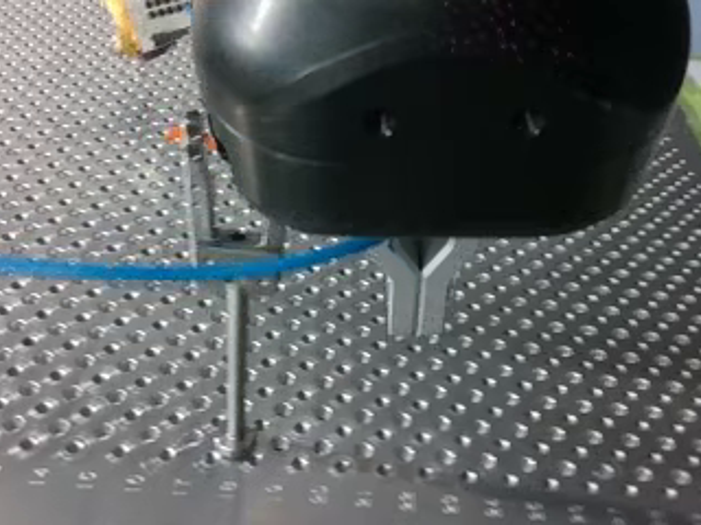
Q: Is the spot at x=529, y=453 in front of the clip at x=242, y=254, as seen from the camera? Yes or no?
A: No
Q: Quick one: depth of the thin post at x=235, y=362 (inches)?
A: Roughly 10.9 inches
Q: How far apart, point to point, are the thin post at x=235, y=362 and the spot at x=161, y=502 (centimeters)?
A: Roughly 7.1 centimeters
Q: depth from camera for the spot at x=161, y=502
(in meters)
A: Roughly 0.286 meters
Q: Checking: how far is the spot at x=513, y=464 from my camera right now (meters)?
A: Roughly 0.325 meters
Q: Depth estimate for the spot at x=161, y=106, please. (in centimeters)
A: Roughly 54.7 centimeters
